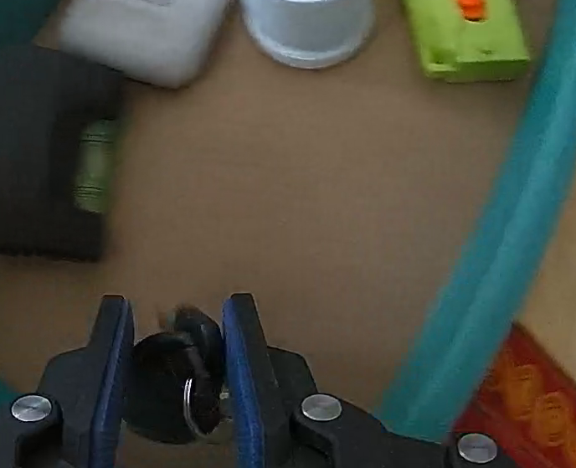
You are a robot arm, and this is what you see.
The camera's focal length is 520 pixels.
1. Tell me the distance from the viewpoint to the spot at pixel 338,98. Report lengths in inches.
6.5
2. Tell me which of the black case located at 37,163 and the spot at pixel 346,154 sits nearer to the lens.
black case located at 37,163
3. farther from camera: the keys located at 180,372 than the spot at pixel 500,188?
no
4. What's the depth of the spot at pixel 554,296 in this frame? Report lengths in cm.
15.4
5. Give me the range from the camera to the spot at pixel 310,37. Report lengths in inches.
5.7
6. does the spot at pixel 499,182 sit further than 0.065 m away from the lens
yes
